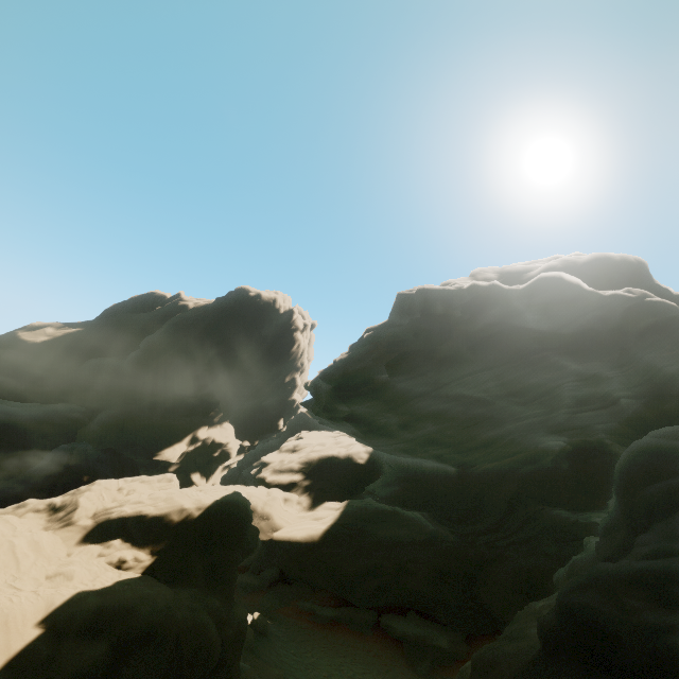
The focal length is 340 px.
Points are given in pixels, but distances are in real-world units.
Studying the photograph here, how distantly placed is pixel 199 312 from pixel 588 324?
42192mm

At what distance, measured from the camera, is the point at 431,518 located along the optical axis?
22.8 meters

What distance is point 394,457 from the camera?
26.4 metres

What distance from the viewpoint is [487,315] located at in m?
14.3

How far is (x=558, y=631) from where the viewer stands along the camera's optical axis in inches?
182

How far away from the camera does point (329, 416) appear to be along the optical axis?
1739 cm

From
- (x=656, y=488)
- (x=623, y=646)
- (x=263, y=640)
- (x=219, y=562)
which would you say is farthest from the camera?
(x=263, y=640)

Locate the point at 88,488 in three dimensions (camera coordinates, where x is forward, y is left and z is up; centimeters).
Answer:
(1576, 1165, -692)

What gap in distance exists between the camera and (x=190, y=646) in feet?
34.0

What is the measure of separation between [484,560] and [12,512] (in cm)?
2497

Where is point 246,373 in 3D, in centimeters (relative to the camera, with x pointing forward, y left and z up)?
(4591, 1255, -466)

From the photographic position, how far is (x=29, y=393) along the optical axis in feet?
137

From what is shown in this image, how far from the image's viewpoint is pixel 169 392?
3916 centimetres

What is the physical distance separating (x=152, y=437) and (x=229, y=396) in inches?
451

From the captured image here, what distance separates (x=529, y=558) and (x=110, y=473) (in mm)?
32494

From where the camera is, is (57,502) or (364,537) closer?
(57,502)

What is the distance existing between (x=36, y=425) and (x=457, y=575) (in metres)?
38.2

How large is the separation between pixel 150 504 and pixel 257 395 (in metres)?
35.3

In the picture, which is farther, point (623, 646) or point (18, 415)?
point (18, 415)

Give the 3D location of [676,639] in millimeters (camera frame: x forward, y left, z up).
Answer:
(3383, -3356, -2986)

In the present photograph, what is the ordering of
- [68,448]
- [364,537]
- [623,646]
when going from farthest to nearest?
[68,448], [364,537], [623,646]

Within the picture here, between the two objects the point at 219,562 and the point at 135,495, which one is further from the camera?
the point at 135,495

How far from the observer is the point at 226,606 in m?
12.7
